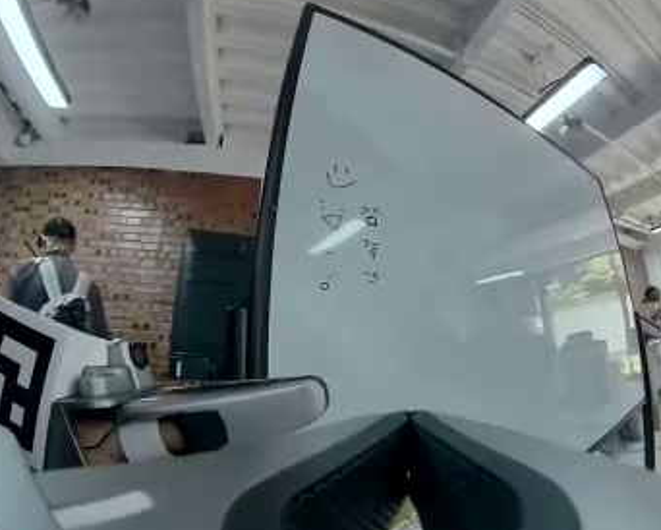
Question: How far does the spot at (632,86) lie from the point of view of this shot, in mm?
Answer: 1216 mm.

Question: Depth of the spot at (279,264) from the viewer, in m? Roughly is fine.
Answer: 0.32 m.

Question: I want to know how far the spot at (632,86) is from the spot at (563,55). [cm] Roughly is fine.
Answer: 75 cm.

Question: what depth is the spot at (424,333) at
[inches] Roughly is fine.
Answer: 14 in.

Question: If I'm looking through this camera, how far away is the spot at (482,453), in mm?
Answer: 63 mm.

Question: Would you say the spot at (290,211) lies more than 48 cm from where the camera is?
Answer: No.

